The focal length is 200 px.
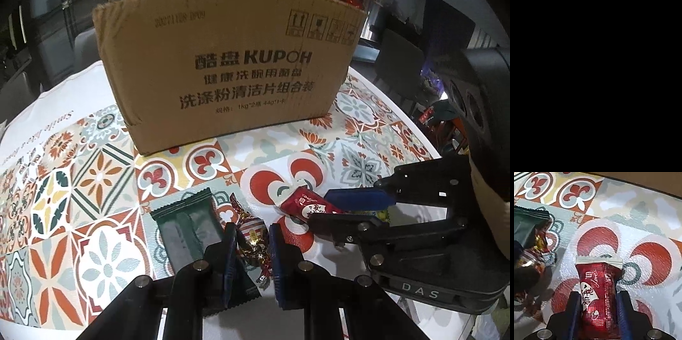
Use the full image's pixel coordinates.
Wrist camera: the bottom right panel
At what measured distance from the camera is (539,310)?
0.145 metres

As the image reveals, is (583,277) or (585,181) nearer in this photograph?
(583,277)

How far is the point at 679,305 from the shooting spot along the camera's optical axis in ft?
0.426

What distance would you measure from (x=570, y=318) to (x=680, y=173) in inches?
5.11

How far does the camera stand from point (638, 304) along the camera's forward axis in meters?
0.136

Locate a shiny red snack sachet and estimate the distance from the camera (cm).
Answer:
[598,295], 11.7 cm

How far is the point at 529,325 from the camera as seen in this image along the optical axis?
0.141m

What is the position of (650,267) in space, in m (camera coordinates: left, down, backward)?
(-0.039, 0.009, -0.145)

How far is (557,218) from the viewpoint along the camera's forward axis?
177 mm

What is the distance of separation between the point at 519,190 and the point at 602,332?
178 millimetres

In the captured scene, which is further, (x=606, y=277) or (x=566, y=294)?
(x=566, y=294)

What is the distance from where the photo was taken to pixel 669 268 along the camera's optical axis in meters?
0.142

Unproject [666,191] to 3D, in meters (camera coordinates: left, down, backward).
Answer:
(-0.061, -0.058, -0.163)

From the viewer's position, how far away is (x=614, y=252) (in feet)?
0.507

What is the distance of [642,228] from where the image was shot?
0.160 metres

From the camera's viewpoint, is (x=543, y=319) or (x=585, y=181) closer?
(x=543, y=319)

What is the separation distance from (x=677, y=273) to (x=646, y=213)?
5.9cm

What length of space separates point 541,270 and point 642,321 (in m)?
0.084
